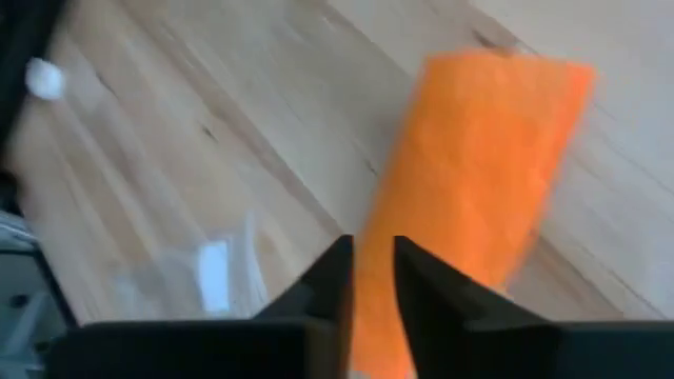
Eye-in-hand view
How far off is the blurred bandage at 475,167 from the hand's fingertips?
61 millimeters
